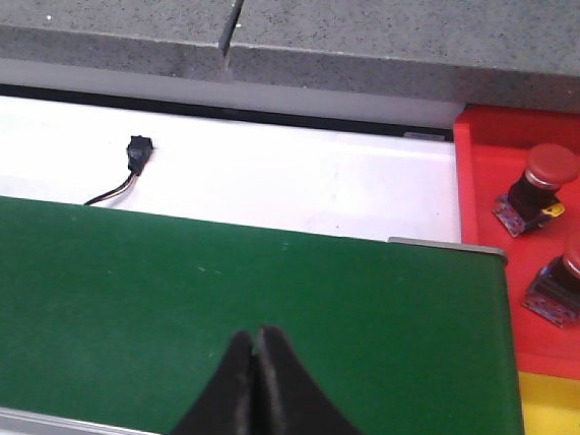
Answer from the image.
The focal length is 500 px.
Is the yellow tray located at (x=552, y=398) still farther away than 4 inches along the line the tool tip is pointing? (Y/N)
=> Y
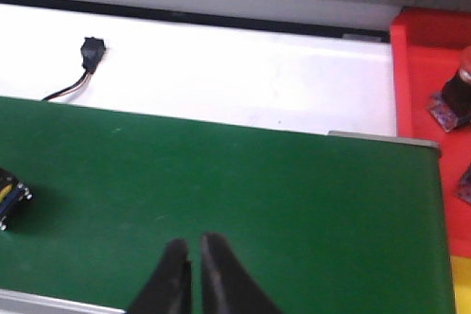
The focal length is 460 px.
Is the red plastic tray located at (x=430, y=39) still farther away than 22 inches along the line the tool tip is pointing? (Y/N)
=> N
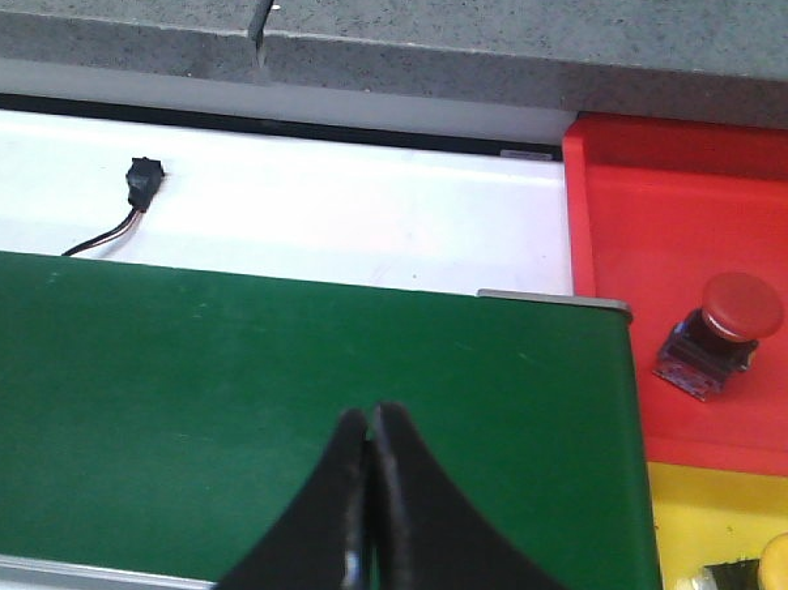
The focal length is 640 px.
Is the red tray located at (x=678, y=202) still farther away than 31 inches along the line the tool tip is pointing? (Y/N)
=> N
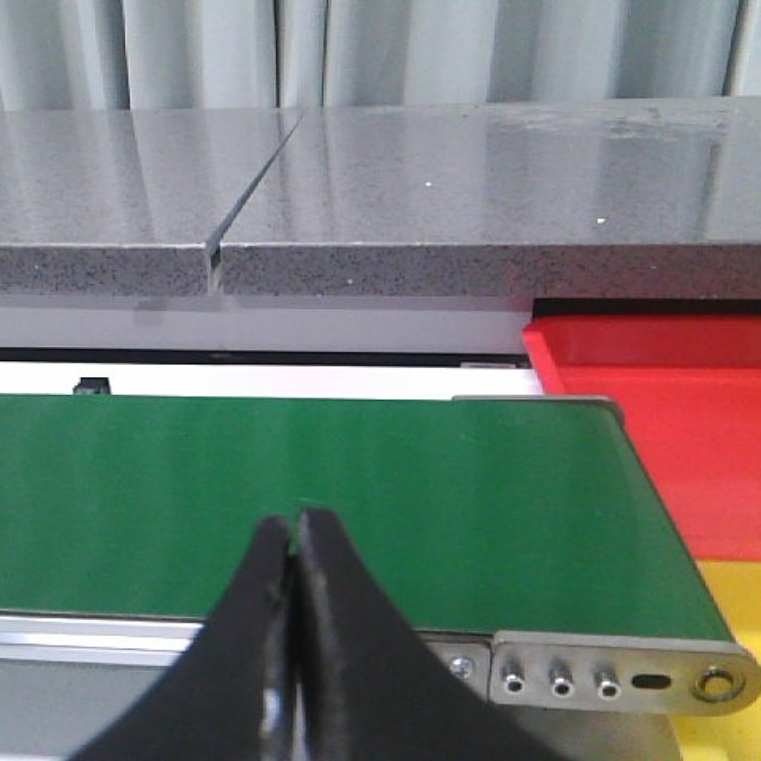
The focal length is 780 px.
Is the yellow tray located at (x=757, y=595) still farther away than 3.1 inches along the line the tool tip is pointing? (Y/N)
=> Y
